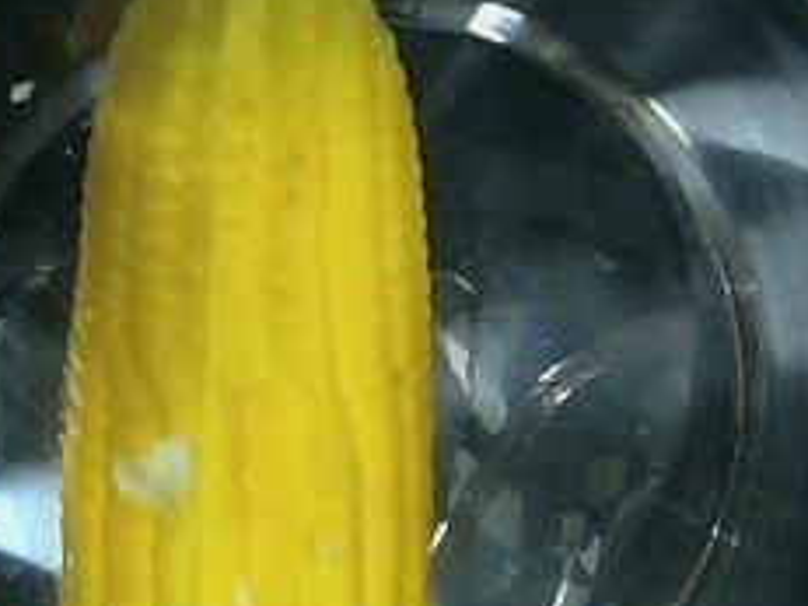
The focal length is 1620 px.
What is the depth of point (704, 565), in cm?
26.1
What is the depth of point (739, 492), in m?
0.259
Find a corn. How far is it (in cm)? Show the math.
Pixel: (250, 352)
Edges: (68, 430), (428, 438)
Apparent size = √((428 − 68)² + (438 − 430)²) = 360 px
Real size ≈ 4.6 cm
Depth = focal length × real size ÷ apparent size = 1620 × 4.6 ÷ 360 = 20.7 cm
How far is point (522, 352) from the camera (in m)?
0.256
